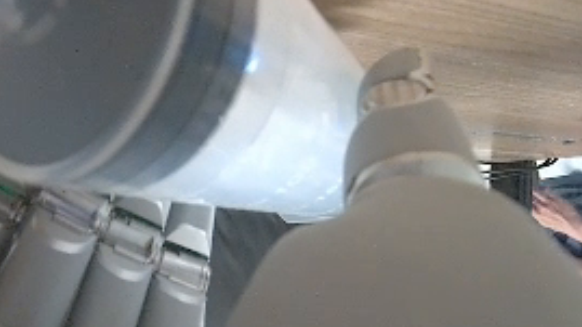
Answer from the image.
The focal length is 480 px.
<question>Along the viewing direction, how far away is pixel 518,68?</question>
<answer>about 0.327 m</answer>
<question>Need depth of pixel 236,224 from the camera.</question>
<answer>about 0.696 m</answer>
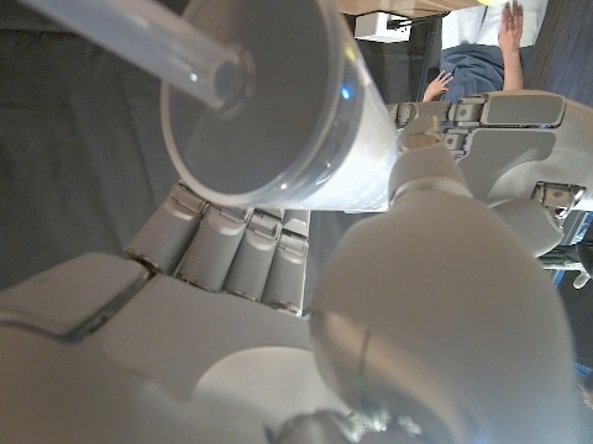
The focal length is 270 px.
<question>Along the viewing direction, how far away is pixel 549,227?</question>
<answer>about 0.212 m</answer>
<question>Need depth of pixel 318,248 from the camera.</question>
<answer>about 0.930 m</answer>
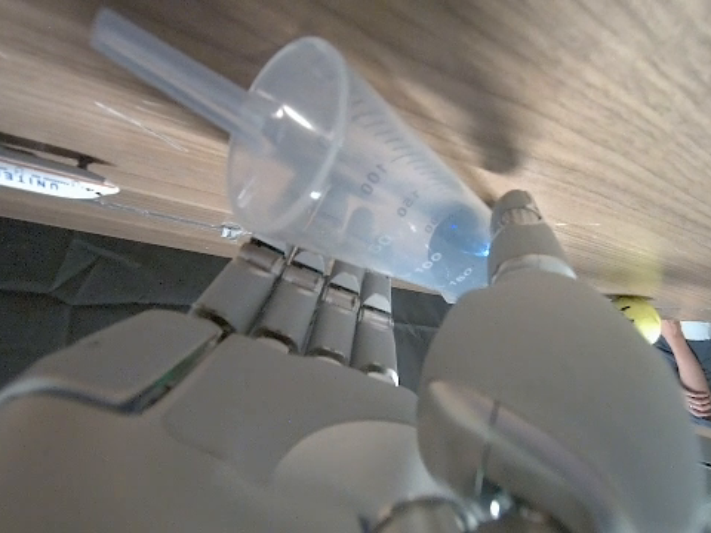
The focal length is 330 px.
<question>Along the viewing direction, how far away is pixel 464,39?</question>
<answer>about 0.080 m</answer>
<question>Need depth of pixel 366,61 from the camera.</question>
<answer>about 0.091 m</answer>
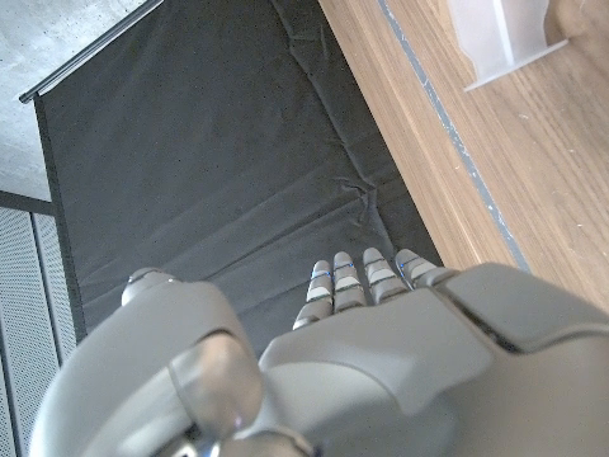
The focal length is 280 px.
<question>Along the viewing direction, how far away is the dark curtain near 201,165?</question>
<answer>about 0.709 m</answer>
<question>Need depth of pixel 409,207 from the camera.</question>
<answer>about 0.570 m</answer>
